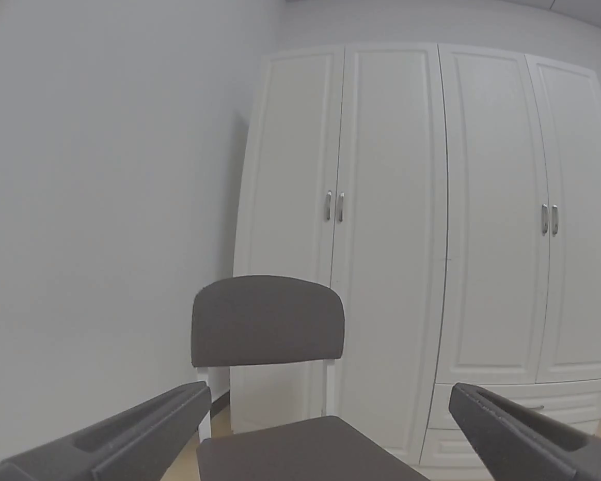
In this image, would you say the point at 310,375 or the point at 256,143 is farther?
the point at 256,143

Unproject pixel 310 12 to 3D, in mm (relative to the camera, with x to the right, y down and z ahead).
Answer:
(39, -1804, 1743)

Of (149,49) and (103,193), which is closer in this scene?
(103,193)

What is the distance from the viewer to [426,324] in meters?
0.83

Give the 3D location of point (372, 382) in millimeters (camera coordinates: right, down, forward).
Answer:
(252, 507, 858)

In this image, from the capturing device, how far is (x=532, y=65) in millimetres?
765

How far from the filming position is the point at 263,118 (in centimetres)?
109.3

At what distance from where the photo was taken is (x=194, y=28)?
98.8cm

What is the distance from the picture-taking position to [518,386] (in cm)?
69.0

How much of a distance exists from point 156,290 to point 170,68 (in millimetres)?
860

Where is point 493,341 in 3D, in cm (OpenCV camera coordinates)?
(66.7, 34.8, 74.6)

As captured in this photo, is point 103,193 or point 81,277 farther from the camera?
point 103,193

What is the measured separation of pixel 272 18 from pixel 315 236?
178.1 centimetres

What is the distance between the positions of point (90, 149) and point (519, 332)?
150.5 cm

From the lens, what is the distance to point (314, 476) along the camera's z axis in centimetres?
39.3

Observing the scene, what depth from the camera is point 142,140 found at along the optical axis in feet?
2.79

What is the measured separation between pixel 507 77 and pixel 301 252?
1.11m

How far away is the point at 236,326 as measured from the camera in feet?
1.83

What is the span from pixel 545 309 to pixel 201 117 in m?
1.60

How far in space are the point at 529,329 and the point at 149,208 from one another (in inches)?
56.08

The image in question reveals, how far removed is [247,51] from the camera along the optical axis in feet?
4.63
